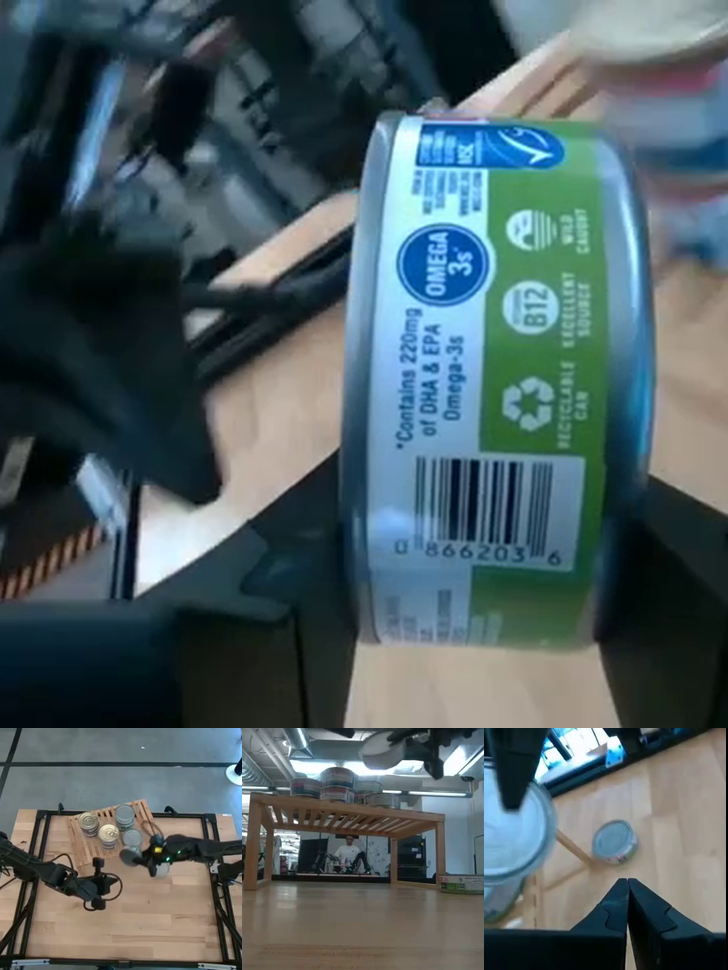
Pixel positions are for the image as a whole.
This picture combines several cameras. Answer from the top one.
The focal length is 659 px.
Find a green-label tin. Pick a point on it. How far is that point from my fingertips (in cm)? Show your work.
Where the fingertips would meet: pixel (473, 477), depth ~ 10.9 cm
Green-label tin: pixel (493, 374), depth ~ 7.5 cm
Ahead = object depth - fingertip depth = 7.5 - 10.9 = -3.4 cm
Right of the fingertips ~ -0.1 cm
Down from the fingertips ~ -1.7 cm
Distance = sqrt(ahead**2 + right**2 + down**2) = sqrt((-3.4)**2 + (-0.1)**2 + (-1.7)**2) = 3.8 cm
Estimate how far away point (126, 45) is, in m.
0.154
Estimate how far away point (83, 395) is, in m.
0.187
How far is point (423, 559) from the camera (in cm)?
8.0
